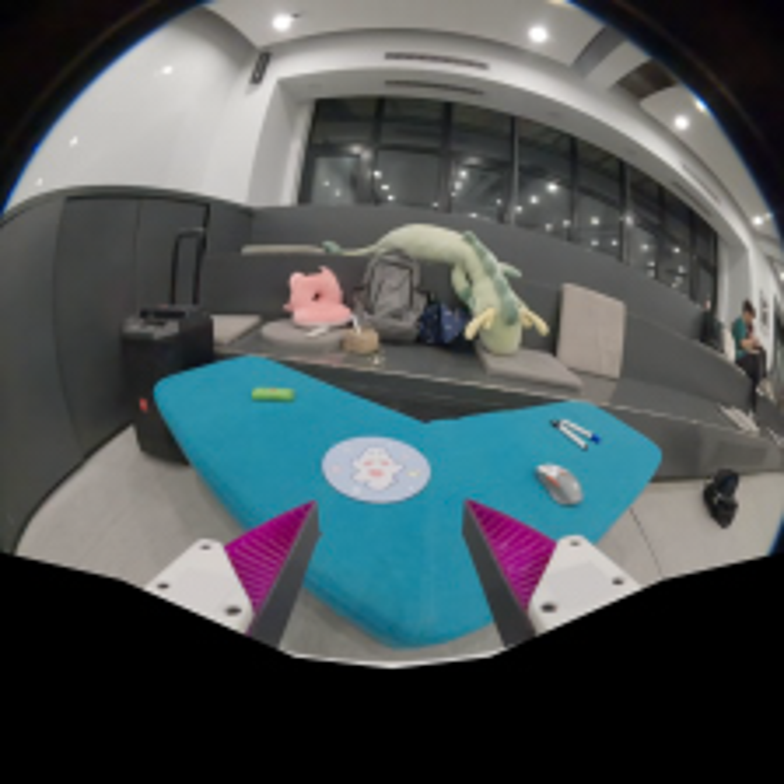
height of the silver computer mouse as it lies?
around 35 mm
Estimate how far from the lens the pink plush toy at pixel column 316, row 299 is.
around 1502 mm
